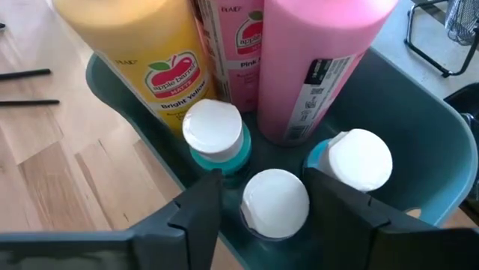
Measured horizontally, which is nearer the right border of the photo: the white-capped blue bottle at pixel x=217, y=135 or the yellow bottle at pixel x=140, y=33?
The white-capped blue bottle.

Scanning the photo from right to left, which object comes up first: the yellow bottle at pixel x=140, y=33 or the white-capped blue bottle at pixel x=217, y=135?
The white-capped blue bottle.

